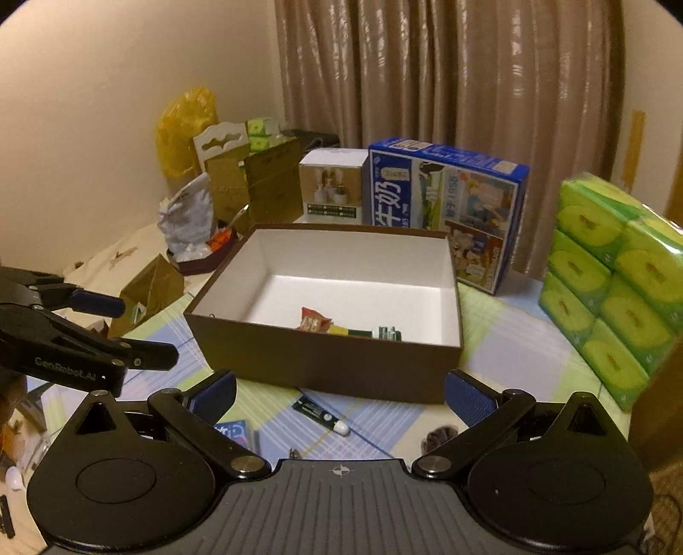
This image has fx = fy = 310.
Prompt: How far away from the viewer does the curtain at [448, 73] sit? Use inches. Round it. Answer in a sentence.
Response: The distance between the lens and the curtain at [448, 73] is 44 inches.

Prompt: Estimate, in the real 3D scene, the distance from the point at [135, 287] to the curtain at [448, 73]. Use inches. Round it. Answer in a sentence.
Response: The actual distance between the point at [135, 287] and the curtain at [448, 73] is close to 60 inches.

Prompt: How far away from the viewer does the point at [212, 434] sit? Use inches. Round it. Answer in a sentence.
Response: From the lens, the point at [212, 434] is about 3 inches away.

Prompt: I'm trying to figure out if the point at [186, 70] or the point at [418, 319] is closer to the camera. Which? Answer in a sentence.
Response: Checking the point at [186, 70] against the point at [418, 319], the one with less depth is the point at [418, 319].

